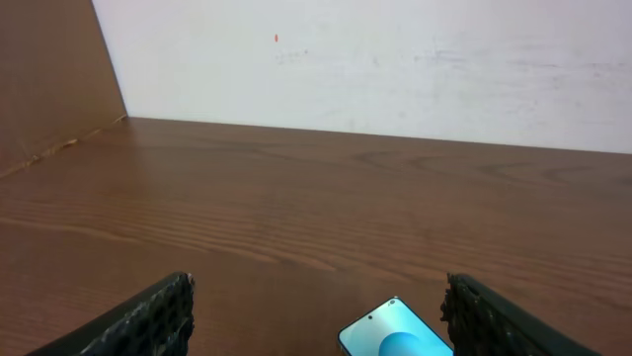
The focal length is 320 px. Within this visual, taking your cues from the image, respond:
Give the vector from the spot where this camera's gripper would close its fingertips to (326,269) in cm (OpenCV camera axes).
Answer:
(0.9, 5.7, 22.5)

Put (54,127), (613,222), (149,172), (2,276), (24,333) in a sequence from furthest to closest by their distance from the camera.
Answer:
(54,127)
(149,172)
(613,222)
(2,276)
(24,333)

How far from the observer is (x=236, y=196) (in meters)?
0.428

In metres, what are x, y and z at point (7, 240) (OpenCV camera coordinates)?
(-0.345, 0.069, 0.352)

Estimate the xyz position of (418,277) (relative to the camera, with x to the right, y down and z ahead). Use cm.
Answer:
(9.7, 9.6, 31.2)

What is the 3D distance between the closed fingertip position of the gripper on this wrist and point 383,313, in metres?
0.198

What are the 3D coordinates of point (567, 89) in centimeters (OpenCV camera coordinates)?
(40.1, -14.4, 51.2)

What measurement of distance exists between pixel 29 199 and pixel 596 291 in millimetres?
659

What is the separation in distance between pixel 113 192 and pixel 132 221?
0.086 meters

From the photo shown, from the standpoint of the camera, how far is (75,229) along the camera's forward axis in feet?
1.204

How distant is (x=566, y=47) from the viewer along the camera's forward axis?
0.484 meters

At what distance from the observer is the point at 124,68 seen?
2.049ft

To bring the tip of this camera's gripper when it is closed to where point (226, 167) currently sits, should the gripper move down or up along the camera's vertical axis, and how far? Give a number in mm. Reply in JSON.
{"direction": "up", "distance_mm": 51}

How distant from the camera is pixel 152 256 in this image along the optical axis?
0.333 meters

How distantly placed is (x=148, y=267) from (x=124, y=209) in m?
0.122

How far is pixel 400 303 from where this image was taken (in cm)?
27.7

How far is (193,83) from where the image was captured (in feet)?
2.018

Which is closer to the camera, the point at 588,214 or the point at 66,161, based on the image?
the point at 588,214

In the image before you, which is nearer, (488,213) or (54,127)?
(488,213)

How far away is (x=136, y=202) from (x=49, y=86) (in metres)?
0.294

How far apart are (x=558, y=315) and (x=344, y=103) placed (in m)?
0.432

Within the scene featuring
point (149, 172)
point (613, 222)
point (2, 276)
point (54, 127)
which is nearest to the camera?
point (2, 276)

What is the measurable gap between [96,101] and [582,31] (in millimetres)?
828

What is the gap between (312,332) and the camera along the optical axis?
0.262 metres

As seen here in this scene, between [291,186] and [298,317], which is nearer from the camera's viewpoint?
[298,317]

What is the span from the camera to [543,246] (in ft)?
1.149

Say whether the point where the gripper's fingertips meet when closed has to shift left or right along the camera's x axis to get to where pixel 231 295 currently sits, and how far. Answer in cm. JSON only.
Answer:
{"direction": "left", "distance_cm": 7.9}
